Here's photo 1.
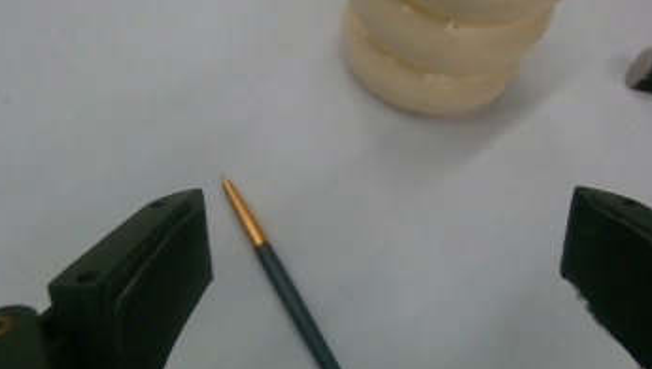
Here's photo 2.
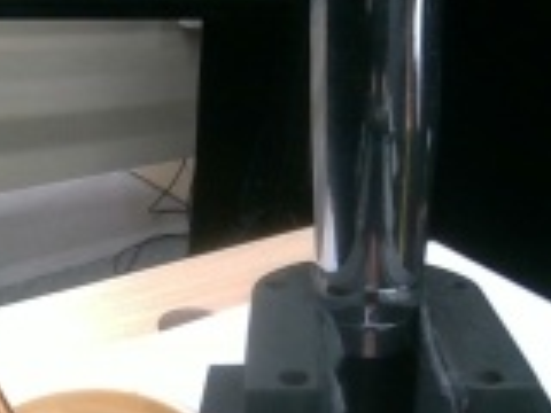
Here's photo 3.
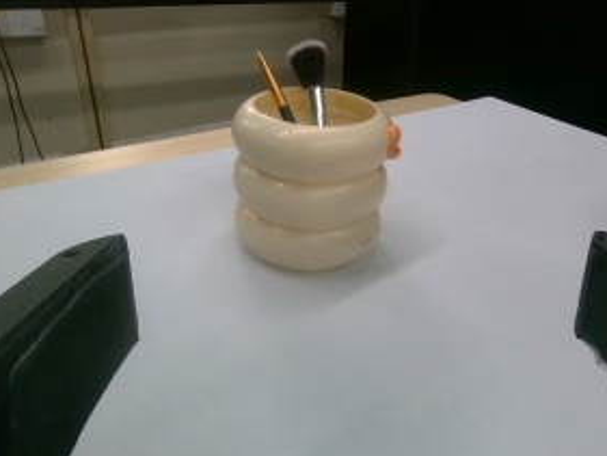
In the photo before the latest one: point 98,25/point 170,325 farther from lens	Point 98,25
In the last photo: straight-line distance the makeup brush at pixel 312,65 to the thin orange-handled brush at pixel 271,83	3.0 centimeters
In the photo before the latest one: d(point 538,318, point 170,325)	27.8 centimeters
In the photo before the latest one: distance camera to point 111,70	173.0 centimeters
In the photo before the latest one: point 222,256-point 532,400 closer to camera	Point 532,400
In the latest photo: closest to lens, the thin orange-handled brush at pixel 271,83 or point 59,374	Point 59,374
